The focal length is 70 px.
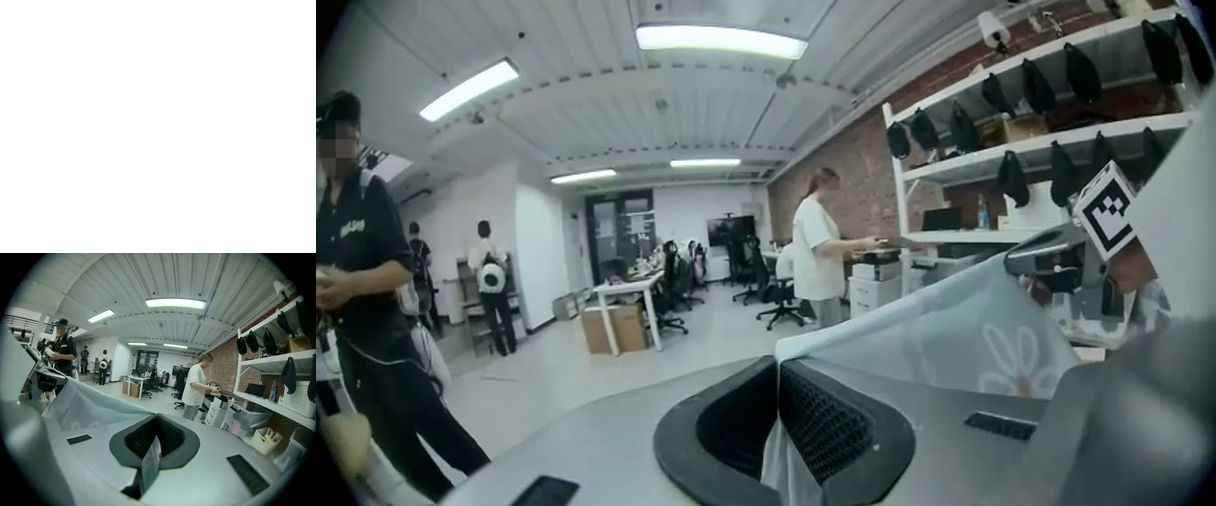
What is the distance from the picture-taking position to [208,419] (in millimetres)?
1396

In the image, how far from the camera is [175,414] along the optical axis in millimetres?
1868

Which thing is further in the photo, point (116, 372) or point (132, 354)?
point (132, 354)

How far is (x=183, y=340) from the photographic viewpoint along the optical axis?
3.45m

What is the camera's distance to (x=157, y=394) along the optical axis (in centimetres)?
347.5

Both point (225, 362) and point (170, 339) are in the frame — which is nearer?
point (225, 362)

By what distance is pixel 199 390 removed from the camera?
1.02m

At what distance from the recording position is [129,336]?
3910mm

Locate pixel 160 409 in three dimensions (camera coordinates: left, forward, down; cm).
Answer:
(-9.2, 206.7, 92.7)

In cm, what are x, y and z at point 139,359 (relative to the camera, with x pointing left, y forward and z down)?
(136.5, 530.9, -136.6)

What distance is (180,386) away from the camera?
7.675ft

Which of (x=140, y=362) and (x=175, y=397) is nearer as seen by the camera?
(x=175, y=397)

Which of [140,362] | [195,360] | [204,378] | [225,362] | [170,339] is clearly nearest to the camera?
[204,378]

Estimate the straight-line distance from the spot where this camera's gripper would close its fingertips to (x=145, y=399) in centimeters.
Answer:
262.7

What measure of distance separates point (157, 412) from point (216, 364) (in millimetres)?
2696

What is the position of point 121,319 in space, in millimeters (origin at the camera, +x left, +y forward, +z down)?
(1309, 2156, -2143)

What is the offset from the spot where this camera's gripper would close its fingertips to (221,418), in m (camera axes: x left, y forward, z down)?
(-1.318, 1.027, 0.794)

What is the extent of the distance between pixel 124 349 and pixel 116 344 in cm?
70.0

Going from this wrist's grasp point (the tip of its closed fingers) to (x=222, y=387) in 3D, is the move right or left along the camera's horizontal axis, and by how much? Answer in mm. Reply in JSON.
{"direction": "right", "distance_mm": 1967}

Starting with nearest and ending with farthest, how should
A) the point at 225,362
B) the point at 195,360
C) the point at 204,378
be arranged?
the point at 204,378 → the point at 225,362 → the point at 195,360

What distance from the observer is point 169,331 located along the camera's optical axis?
2892mm

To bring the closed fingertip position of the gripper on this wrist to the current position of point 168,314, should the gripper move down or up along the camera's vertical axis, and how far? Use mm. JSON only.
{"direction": "up", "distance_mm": 1916}

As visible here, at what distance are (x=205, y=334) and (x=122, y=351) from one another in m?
4.43

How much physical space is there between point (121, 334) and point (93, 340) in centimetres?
245.3

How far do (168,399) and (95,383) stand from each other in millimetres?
3575

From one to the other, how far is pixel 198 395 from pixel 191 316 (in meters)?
2.12

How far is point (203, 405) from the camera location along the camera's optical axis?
2709mm
